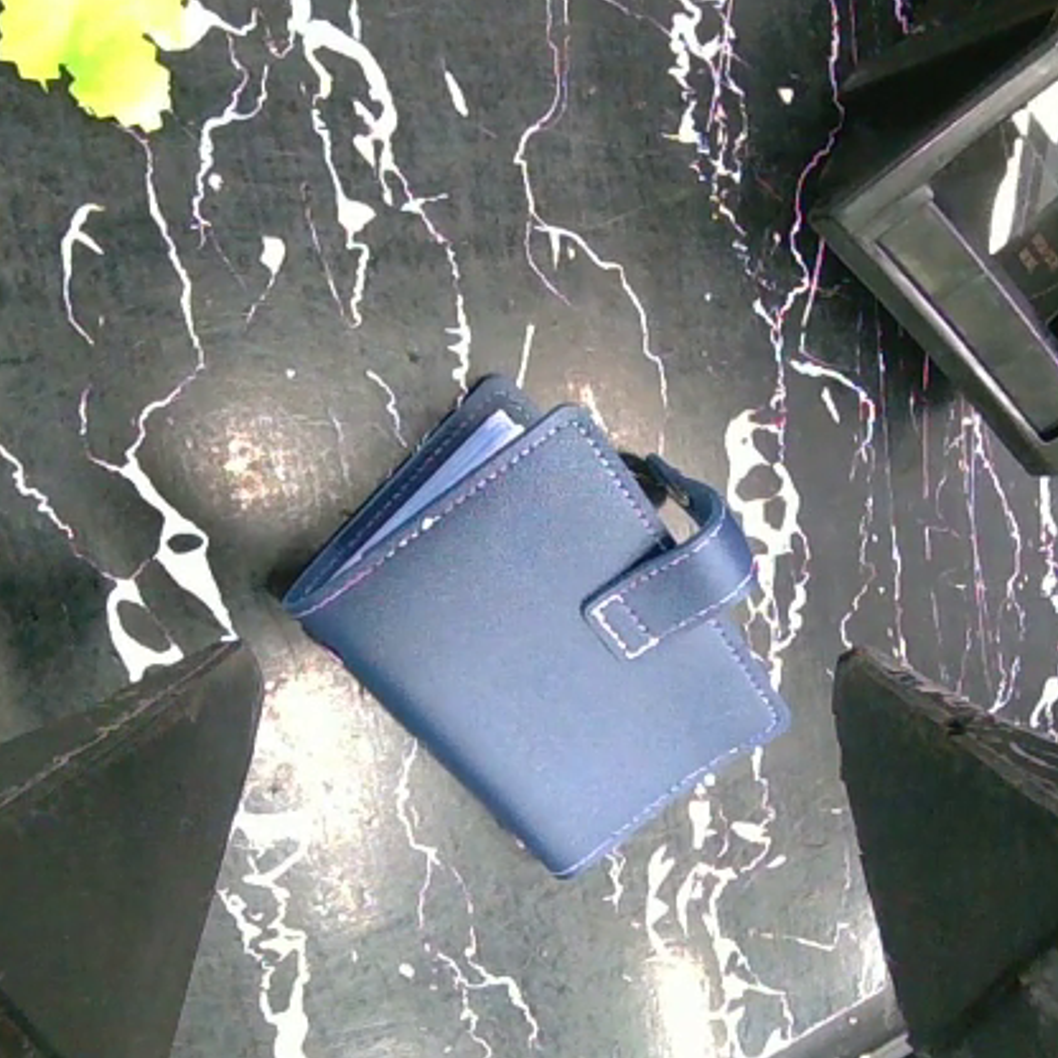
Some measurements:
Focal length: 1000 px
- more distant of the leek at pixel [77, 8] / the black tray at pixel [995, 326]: black tray
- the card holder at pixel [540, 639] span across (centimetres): 11
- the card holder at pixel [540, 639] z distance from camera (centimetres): 23
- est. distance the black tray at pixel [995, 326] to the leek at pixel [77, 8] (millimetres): 235
